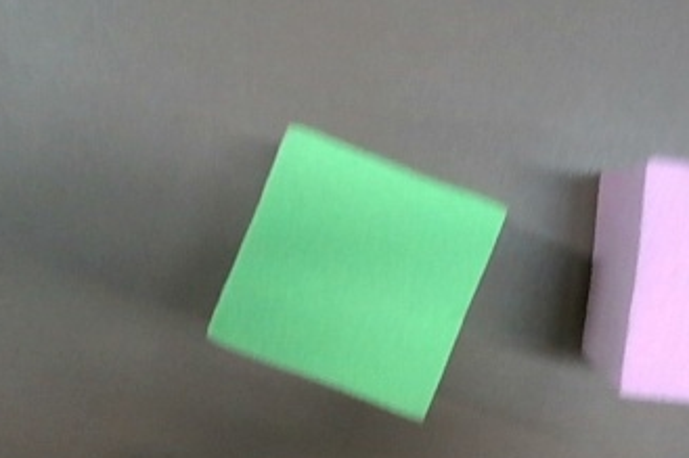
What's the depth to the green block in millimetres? 193 mm.
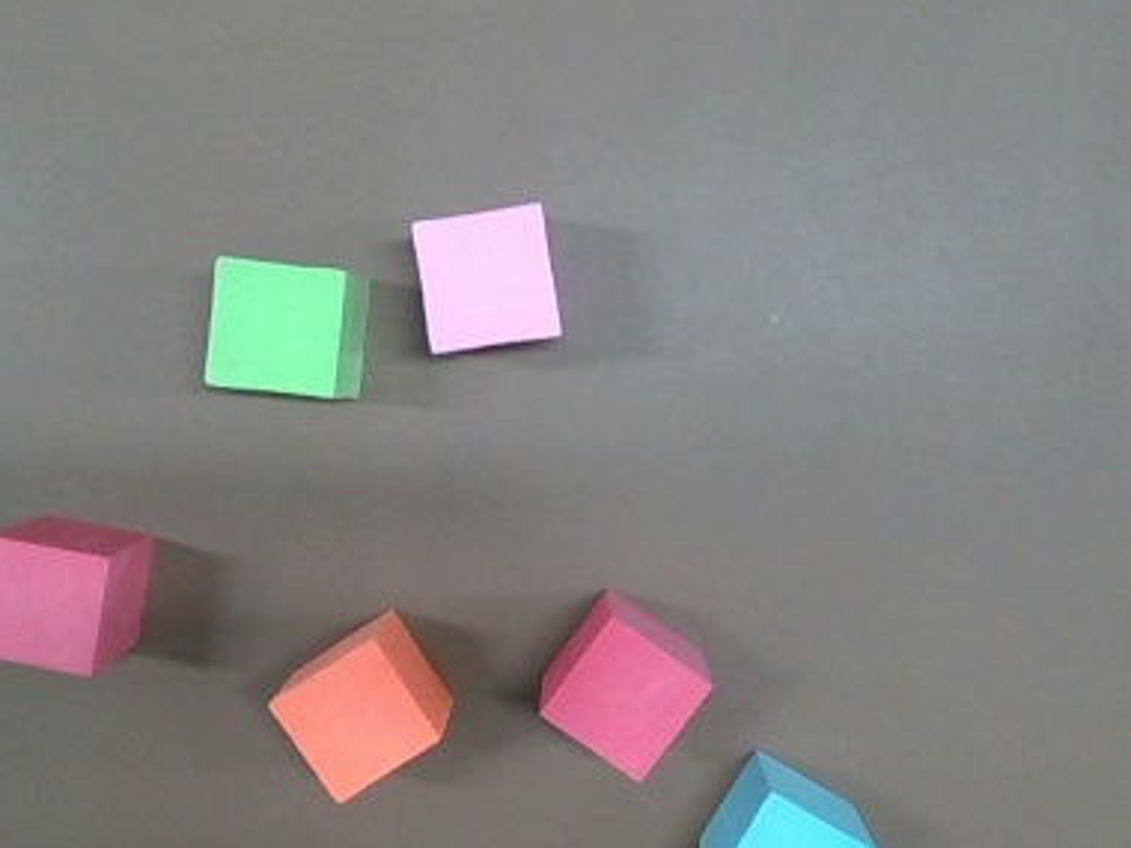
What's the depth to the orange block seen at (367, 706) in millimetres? 541 mm.
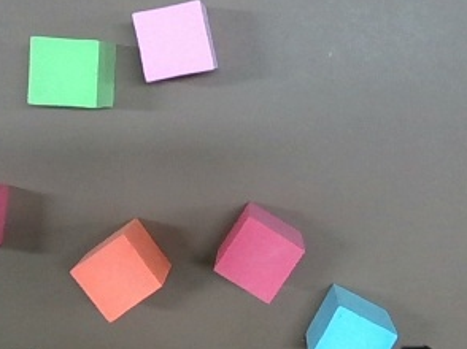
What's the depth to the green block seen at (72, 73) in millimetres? 520 mm.
